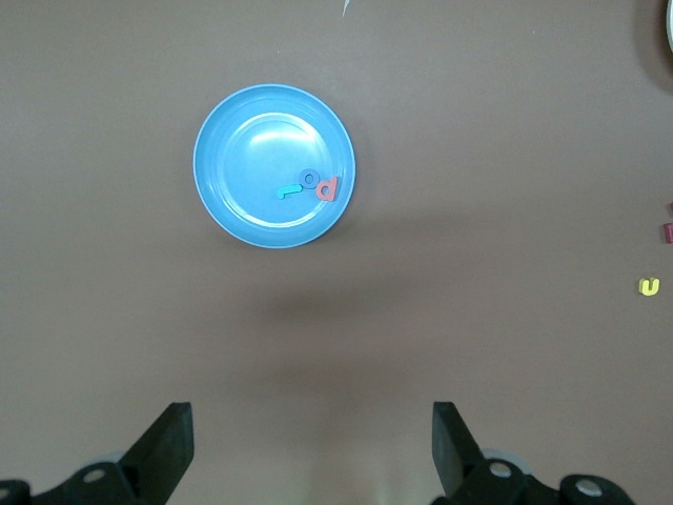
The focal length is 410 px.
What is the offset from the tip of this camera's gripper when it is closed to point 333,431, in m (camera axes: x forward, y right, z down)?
(0.458, 0.001, 0.205)

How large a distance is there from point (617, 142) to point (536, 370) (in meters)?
0.336

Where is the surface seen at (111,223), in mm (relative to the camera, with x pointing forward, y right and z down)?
(535, -301, -44)

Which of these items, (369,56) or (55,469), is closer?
(369,56)

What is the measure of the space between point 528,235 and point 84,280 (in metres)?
0.610

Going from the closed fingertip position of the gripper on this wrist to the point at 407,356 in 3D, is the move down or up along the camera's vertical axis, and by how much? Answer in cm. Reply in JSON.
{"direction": "down", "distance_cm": 8.2}

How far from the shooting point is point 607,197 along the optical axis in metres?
0.543

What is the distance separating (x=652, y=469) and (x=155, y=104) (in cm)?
91.7

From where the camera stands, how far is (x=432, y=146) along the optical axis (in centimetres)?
52.1

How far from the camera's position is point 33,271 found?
548 mm

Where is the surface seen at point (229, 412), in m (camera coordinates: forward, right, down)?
(0.609, -0.165, 0.234)

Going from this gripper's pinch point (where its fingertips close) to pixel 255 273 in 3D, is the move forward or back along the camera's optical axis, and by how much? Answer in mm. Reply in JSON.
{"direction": "forward", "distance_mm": 393}

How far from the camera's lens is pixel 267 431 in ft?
2.031

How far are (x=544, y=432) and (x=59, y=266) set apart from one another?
2.466 ft

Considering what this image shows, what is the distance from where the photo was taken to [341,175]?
51.7 centimetres

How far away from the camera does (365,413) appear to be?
615 millimetres

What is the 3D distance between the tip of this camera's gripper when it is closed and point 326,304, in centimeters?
40.6

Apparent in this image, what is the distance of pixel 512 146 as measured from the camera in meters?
0.523

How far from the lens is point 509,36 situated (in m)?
0.490

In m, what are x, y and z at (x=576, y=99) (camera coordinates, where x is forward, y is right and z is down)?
(0.510, 0.299, -0.199)

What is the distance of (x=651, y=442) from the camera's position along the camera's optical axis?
0.642 meters

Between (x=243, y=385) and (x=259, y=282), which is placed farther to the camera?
(x=243, y=385)

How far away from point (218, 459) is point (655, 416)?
0.685m

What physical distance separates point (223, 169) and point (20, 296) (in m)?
0.338
